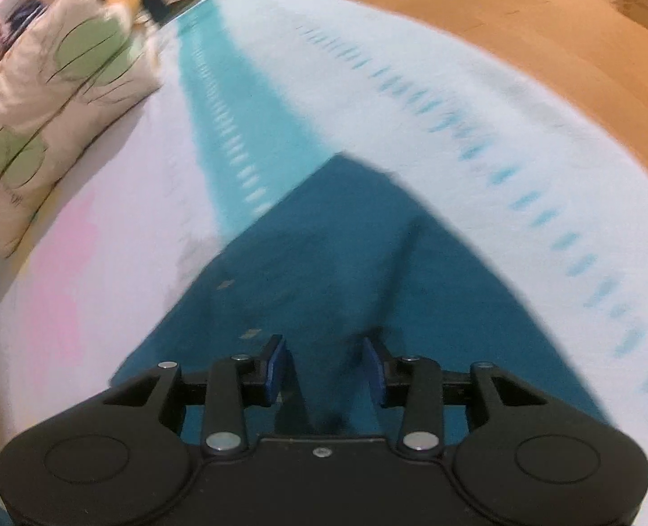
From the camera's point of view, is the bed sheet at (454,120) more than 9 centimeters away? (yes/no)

yes

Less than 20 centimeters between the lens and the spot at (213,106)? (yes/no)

no

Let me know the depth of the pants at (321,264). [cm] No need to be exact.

19 centimeters

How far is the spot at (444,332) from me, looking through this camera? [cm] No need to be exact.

15 centimeters

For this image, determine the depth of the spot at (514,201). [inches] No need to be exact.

7 inches

